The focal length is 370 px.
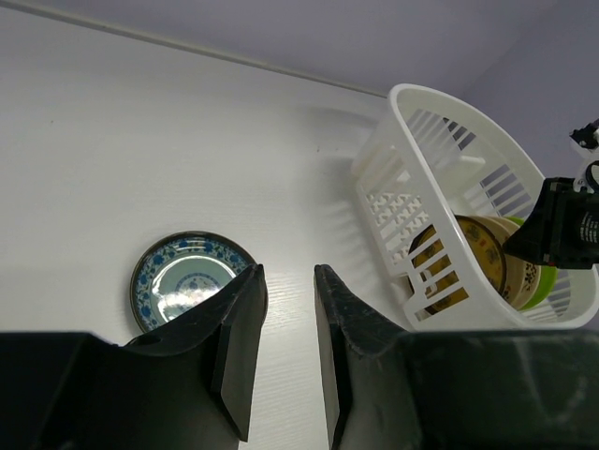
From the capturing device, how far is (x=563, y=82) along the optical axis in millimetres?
766

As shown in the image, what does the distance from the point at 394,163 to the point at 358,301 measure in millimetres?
466

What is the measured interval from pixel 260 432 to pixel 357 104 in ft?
2.132

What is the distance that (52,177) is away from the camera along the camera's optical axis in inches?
15.72

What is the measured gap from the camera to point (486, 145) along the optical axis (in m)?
0.673

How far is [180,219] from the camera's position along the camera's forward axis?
445 millimetres

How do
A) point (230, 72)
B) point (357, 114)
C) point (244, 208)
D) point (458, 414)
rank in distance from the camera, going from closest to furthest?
point (458, 414)
point (244, 208)
point (230, 72)
point (357, 114)

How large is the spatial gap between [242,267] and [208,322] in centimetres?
36.4

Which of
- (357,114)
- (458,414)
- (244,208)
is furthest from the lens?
(357,114)

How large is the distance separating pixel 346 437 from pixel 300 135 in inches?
23.75

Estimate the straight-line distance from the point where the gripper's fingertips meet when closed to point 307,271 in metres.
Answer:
0.349

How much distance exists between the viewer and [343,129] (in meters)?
0.711

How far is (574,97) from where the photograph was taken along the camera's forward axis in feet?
2.460

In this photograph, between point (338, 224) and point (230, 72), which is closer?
point (338, 224)

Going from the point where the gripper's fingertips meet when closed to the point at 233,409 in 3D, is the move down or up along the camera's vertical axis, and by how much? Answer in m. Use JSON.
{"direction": "down", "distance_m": 0.026}

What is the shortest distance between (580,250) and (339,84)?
59.4cm

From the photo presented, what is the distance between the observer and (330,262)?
1.720ft

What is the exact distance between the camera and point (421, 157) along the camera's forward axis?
46.8cm

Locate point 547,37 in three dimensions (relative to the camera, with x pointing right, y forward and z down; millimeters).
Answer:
(535, 789, -420)

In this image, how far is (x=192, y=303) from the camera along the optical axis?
1.309ft

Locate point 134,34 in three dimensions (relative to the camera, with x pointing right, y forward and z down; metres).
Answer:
(-0.272, 0.588, -0.318)

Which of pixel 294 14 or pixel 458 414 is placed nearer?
pixel 458 414

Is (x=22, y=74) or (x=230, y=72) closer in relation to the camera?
(x=22, y=74)

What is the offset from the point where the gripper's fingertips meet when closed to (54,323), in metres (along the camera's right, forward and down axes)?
(-0.221, 0.183, 0.069)

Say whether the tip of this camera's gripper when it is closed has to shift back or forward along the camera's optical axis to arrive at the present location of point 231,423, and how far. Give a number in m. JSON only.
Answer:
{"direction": "back", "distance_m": 0.065}

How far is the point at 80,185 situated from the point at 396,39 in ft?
2.200

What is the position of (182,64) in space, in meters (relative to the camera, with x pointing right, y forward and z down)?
(-0.196, 0.594, -0.271)
